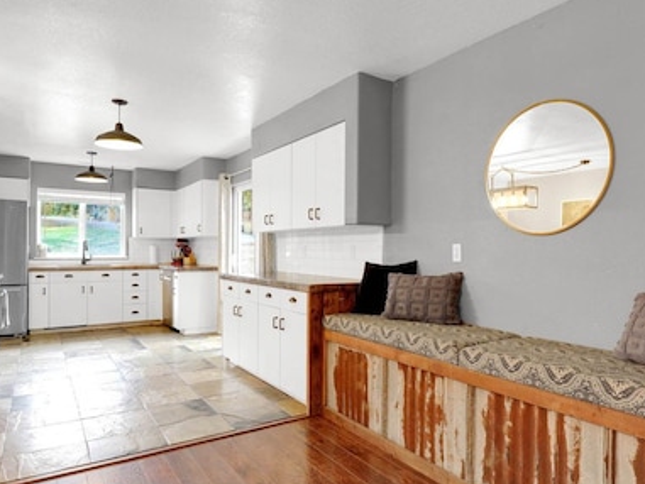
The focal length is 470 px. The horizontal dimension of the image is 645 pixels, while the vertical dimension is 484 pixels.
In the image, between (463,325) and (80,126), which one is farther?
(80,126)

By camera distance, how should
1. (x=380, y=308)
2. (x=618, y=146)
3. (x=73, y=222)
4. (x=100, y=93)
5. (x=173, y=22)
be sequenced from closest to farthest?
(x=618, y=146) < (x=173, y=22) < (x=380, y=308) < (x=100, y=93) < (x=73, y=222)

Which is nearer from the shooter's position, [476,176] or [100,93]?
[476,176]

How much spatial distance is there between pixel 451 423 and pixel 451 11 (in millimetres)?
2262

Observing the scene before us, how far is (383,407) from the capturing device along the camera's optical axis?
2.89 m

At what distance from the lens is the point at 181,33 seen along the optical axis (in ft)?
9.91

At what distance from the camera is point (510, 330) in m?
2.77

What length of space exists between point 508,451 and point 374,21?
2.42 m

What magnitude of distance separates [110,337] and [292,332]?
3.78 m

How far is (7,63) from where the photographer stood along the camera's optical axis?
3.55 metres

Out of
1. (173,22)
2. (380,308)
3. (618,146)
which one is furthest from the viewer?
(380,308)

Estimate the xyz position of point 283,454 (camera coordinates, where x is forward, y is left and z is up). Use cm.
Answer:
(279, 23, -127)

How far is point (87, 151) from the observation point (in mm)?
6629

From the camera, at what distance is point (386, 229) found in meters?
3.76

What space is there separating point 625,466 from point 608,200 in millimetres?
1243

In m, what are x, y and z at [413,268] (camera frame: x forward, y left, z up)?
(3.45, -0.68, -0.19)

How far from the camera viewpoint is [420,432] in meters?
2.60

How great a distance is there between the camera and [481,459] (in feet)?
7.35

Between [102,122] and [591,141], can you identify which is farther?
[102,122]

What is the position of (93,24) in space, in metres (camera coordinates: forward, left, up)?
(2.92, 1.37, 1.31)

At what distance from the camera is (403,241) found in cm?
358

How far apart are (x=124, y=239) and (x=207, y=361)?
3863 mm

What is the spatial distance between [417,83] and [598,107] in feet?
4.64
